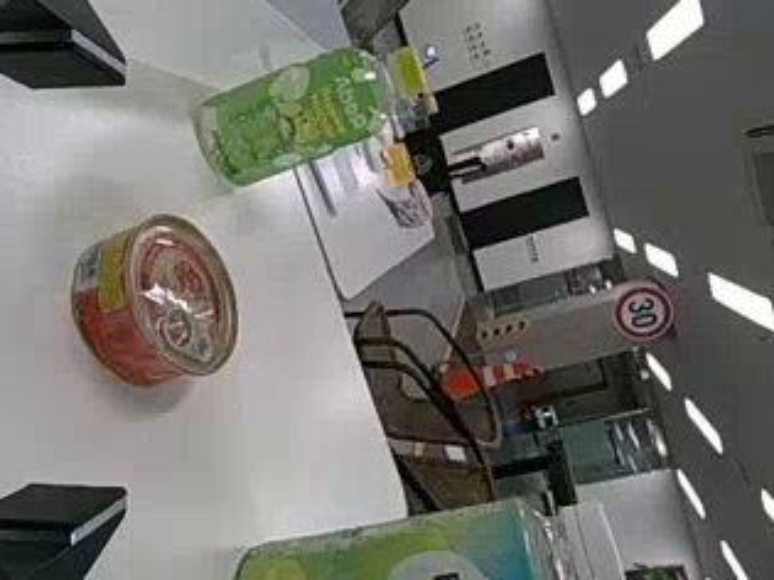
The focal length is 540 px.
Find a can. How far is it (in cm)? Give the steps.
Position in the image: (151, 288)
Endpoints: (121, 231), (186, 375)
Span in pixels = sqrt((186 - 121)^2 + (375 - 231)^2) = 158 px
Real span: about 6.7 cm
Distance = focal length * real span / span in pixels = 540 * 6.7 / 158 = 22.9 cm
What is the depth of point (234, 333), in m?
0.275
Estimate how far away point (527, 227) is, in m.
7.504
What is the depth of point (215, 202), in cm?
35.2
